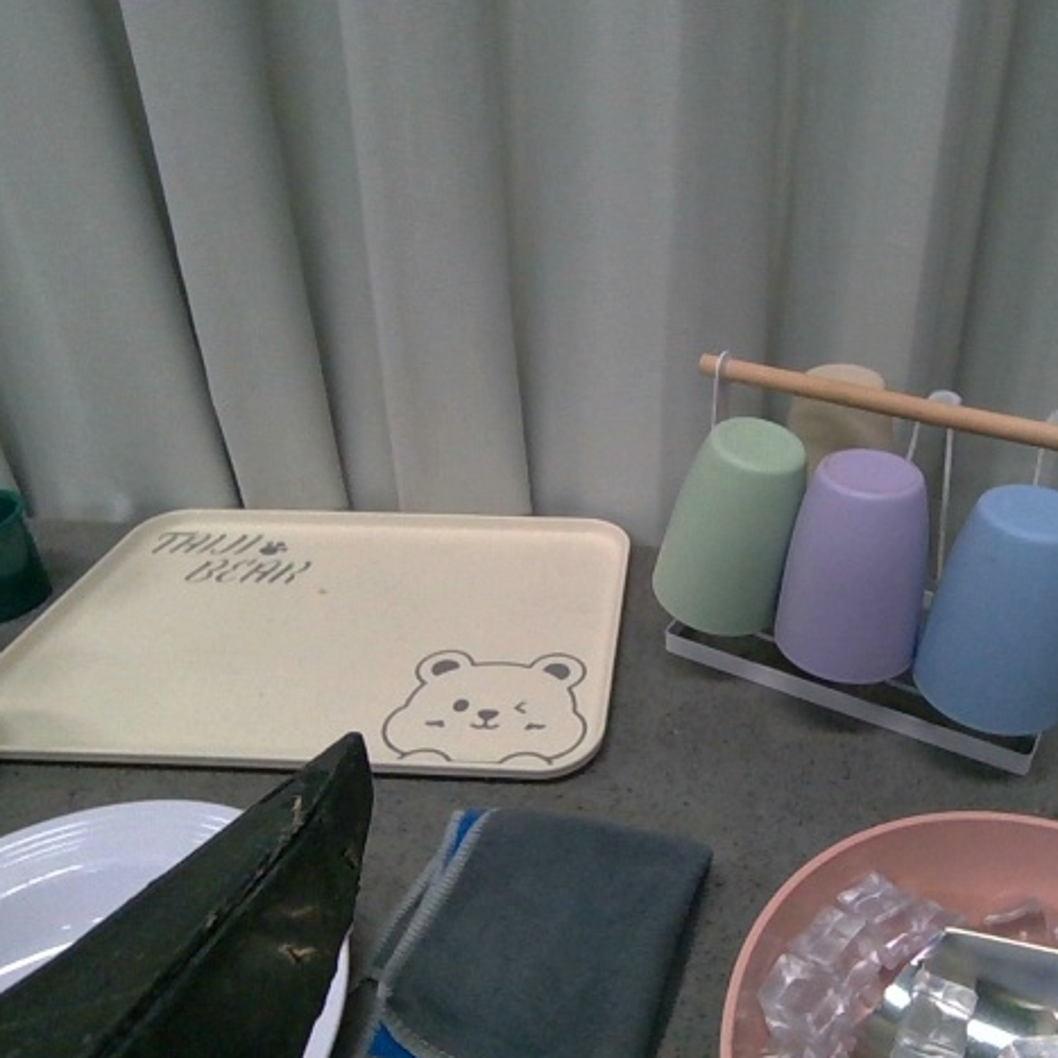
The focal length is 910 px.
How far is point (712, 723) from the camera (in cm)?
52.5
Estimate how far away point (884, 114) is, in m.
0.540
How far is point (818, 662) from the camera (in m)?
0.472
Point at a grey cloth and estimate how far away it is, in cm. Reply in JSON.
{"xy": [524, 973], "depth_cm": 36.8}
